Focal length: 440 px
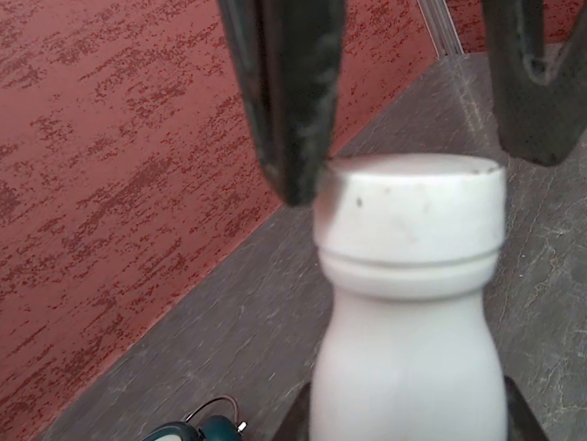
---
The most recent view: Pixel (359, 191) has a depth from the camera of 6.1 cm.
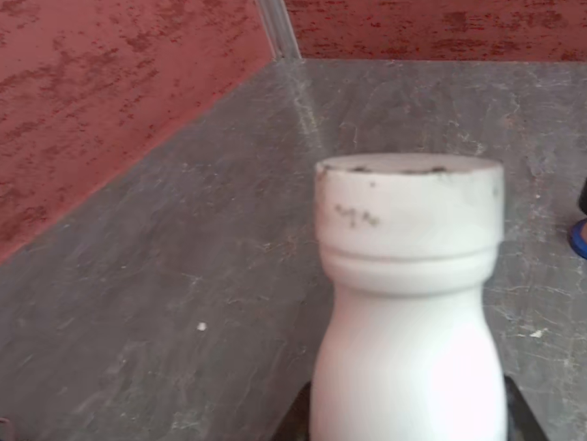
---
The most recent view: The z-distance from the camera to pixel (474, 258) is 6.2 cm.
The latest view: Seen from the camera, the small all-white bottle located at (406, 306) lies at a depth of 6.4 cm.
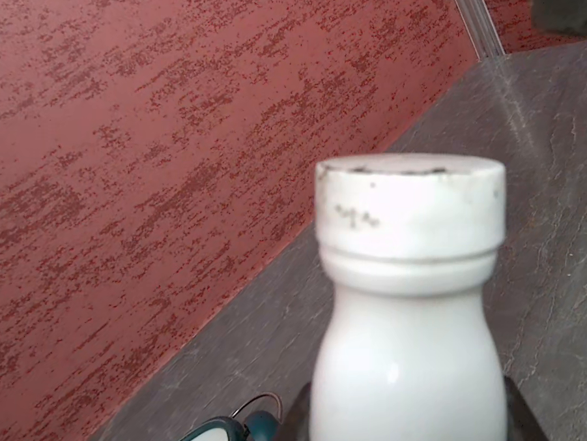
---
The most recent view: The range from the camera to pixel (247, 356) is 46.2 cm.
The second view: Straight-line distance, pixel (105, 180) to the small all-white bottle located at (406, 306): 62.0 cm.
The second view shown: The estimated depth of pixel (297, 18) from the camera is 78.1 cm.
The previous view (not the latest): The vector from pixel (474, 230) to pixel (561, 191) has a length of 34.4 cm.
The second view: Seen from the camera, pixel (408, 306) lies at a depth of 6.4 cm.
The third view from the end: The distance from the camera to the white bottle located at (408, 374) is 6.4 cm.
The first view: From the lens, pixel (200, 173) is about 58.0 cm away.
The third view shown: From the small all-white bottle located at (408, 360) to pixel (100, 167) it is 50.6 cm.
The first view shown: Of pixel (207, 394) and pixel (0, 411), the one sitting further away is pixel (0, 411).
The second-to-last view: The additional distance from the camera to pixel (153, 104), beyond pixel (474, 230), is 60.5 cm.
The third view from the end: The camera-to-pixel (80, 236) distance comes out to 53.4 cm.
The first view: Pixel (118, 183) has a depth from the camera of 54.0 cm.
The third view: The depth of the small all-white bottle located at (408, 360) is 6.5 cm.
